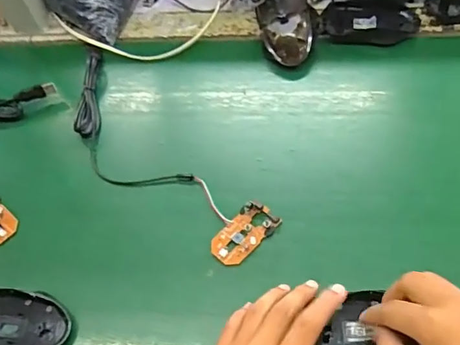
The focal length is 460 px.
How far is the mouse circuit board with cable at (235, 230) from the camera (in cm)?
48.2
